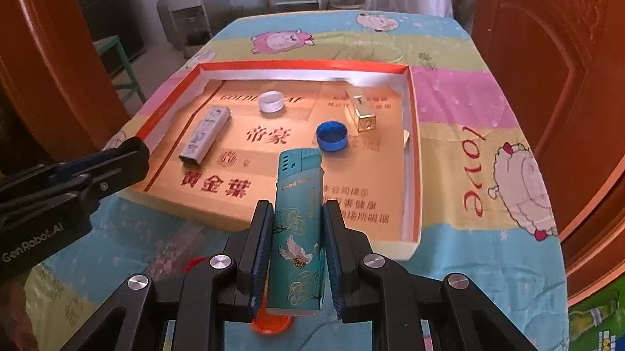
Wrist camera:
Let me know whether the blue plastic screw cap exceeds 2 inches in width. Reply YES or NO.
NO.

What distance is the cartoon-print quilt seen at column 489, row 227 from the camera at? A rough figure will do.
Approx. 7 inches.

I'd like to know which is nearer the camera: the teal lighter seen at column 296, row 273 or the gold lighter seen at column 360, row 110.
The teal lighter.

